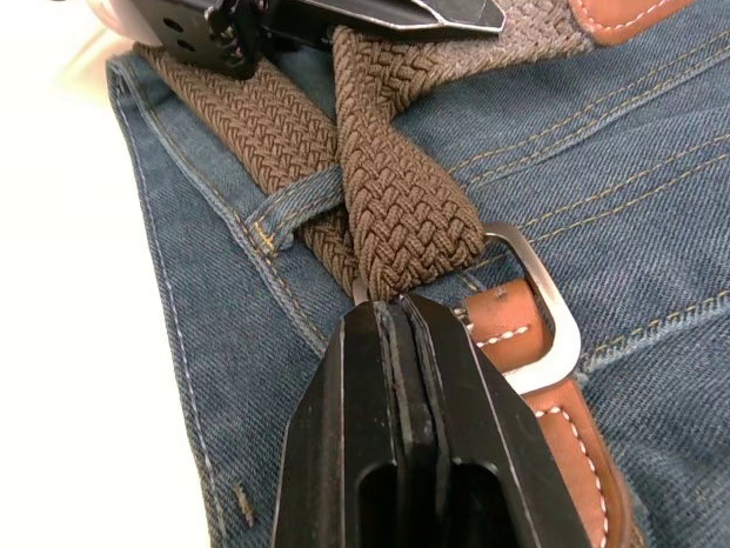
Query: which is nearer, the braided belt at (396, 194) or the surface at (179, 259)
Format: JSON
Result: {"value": "braided belt at (396, 194)"}
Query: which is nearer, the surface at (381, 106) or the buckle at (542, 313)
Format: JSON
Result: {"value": "buckle at (542, 313)"}
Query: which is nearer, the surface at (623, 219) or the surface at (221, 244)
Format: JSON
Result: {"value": "surface at (623, 219)"}
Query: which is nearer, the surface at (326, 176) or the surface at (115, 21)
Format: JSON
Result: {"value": "surface at (326, 176)"}
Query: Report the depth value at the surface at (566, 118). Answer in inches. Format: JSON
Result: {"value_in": 5.6}
